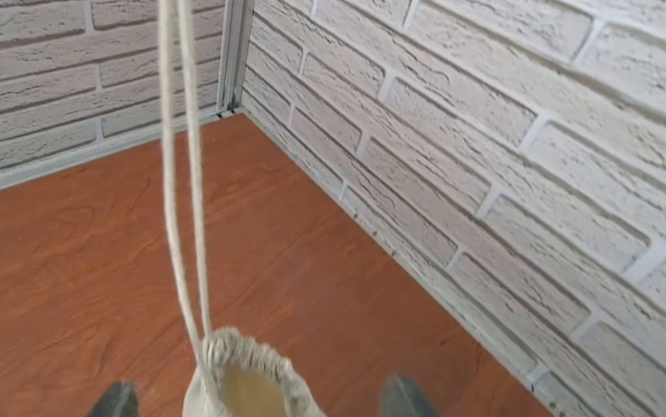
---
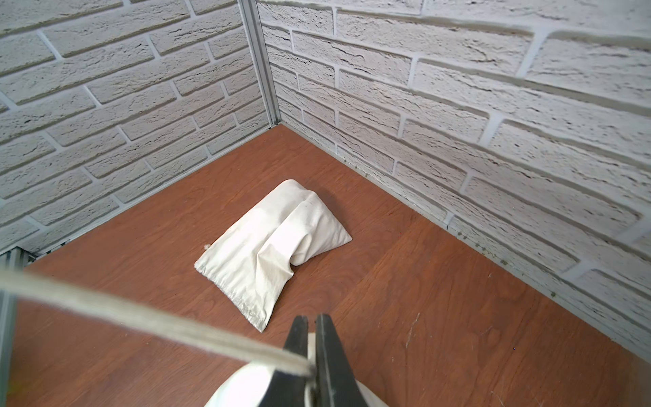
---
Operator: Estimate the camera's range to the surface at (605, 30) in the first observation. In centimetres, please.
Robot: 40.5 centimeters
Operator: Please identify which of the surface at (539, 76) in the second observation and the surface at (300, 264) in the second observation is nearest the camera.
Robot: the surface at (539, 76) in the second observation
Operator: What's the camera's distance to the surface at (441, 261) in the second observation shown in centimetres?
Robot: 40.0 centimeters
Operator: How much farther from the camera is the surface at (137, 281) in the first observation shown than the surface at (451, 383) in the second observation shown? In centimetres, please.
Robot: 20.7 centimeters
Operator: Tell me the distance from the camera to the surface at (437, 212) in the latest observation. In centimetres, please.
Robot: 47.4 centimeters
